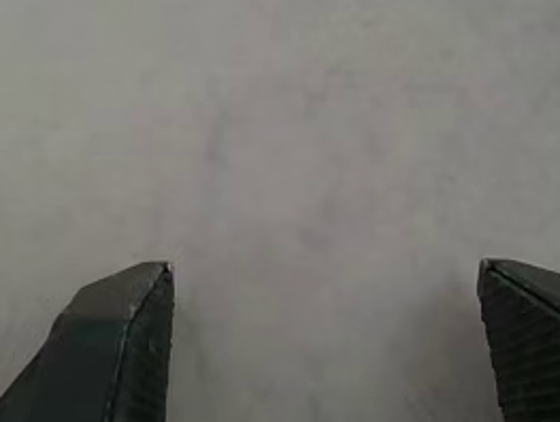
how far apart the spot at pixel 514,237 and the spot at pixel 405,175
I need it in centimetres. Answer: It comes to 1.6 centimeters.
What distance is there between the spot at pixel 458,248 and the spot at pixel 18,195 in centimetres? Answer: Somewhere around 5.3 centimeters.
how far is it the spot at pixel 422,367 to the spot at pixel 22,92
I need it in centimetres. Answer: Best guess: 6.4 centimeters.
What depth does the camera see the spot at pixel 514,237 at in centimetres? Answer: 10.1 centimeters, roughly.
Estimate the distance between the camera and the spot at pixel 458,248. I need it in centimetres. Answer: Roughly 10.0 centimeters from the viewpoint.
